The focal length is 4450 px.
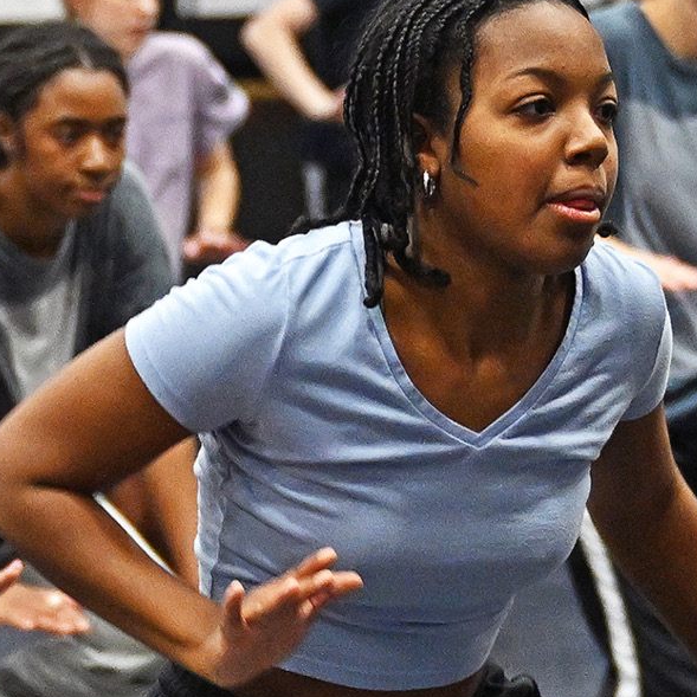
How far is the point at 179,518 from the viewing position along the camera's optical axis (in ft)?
15.5

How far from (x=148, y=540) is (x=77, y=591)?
2.46 metres

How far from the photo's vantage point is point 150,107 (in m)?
10.1

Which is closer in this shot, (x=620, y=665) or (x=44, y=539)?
(x=44, y=539)

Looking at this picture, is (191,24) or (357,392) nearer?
(357,392)

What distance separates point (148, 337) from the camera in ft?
11.0

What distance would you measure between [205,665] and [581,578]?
3.50m

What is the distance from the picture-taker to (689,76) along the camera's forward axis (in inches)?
263

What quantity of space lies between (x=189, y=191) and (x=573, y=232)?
280 inches

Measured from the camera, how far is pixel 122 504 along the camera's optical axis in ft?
18.8

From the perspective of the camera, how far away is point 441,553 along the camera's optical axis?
3.47 meters

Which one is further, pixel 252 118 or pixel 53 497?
pixel 252 118

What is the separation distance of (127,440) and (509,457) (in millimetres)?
315

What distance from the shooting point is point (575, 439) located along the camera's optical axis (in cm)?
359

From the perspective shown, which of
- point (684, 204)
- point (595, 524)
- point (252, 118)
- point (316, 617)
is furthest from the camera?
point (252, 118)

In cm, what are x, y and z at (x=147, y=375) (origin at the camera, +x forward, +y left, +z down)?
(334, 15, 2)

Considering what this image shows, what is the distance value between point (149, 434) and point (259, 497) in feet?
0.49

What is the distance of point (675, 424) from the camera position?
6567 mm

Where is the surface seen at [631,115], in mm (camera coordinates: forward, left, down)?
(6577, -418, -344)

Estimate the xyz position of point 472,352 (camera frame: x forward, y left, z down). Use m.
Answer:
(3.52, -0.10, 0.00)

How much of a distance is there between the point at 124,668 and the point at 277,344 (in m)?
3.21

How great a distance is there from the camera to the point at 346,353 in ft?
11.2

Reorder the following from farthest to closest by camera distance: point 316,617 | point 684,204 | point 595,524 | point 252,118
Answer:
1. point 252,118
2. point 684,204
3. point 595,524
4. point 316,617
